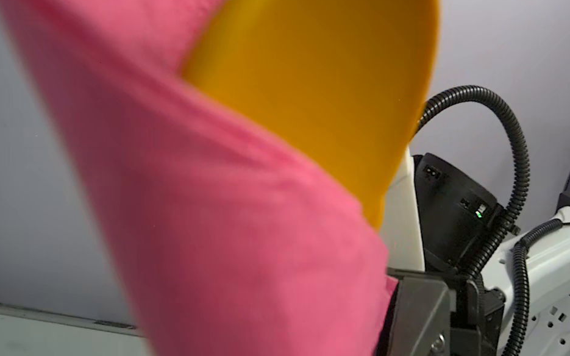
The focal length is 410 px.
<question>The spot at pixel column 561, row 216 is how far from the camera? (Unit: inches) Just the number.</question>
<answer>15.0</answer>
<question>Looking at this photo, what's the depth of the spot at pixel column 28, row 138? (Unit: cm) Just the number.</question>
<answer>70.6</answer>
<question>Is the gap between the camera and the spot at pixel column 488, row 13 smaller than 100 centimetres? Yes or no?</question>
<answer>yes</answer>
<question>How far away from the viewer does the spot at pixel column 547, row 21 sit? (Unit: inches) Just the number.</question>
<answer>22.7</answer>
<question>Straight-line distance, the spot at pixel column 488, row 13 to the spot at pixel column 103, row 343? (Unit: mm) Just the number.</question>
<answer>778</answer>
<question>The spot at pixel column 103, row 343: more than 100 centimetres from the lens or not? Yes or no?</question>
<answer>no</answer>
